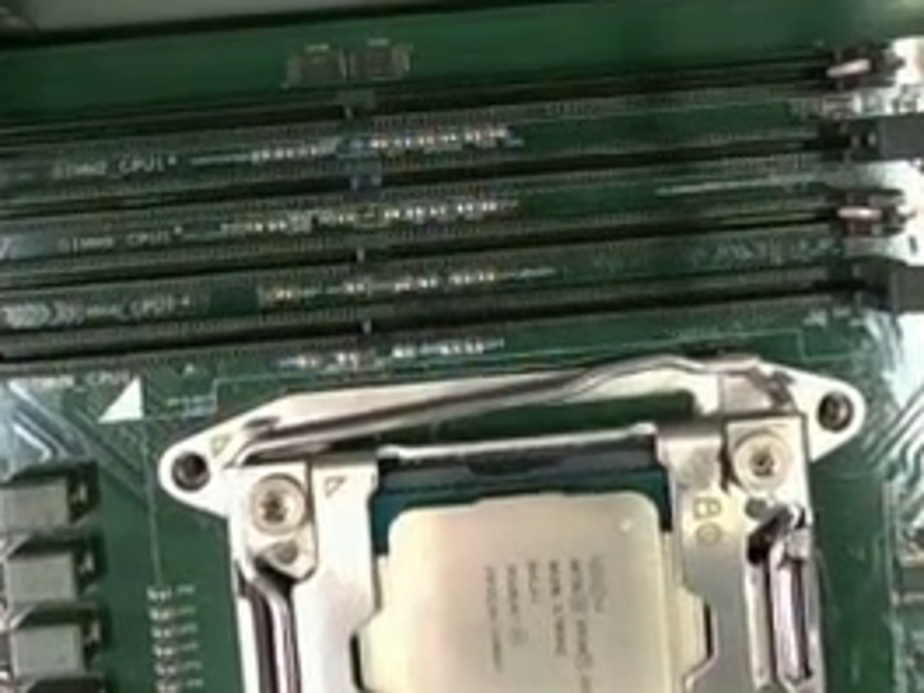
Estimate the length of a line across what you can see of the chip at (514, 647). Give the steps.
Actual size ≈ 4.8 cm
Edge pixels: (362, 667), (698, 623)
Size in the image = √((698 − 362)² + (667 − 623)²) = 339 px
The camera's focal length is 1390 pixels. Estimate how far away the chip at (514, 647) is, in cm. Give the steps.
Distance = focal length × actual size ÷ size in the image = 1390 × 4.8 ÷ 339 = 19.7 cm
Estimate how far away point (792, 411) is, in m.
0.201
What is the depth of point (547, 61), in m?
0.202
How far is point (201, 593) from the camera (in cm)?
20.3
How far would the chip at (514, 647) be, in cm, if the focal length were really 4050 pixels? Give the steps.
Distance = focal length × actual size ÷ size in the image = 4050 × 4.8 ÷ 339 = 57.3 cm
